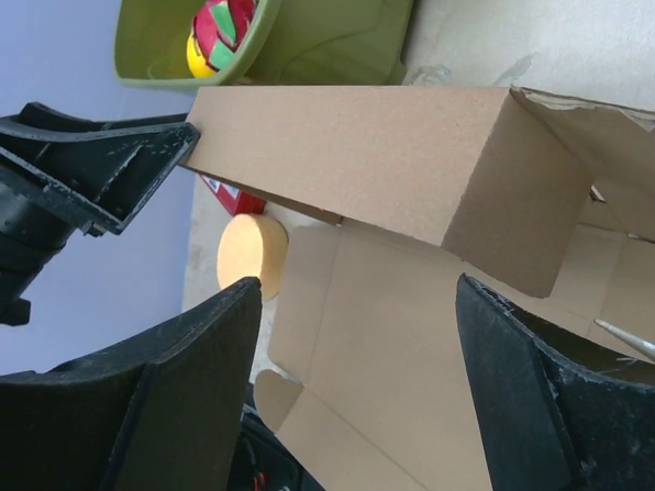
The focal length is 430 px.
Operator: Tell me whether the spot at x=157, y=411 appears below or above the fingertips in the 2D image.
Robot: Below
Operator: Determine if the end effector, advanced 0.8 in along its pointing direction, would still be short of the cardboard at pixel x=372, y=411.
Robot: Yep
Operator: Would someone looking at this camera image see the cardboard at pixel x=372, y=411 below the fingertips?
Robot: Yep
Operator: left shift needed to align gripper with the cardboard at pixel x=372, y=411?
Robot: Nope
